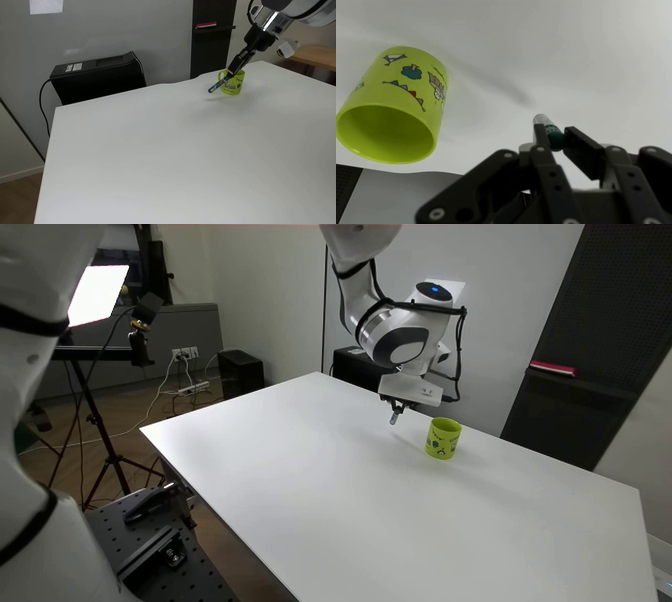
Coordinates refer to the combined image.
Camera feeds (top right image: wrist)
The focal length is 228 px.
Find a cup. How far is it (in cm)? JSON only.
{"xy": [409, 86], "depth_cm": 20.7}
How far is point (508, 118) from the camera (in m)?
0.336
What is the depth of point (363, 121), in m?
0.233
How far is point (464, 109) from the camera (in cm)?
31.7
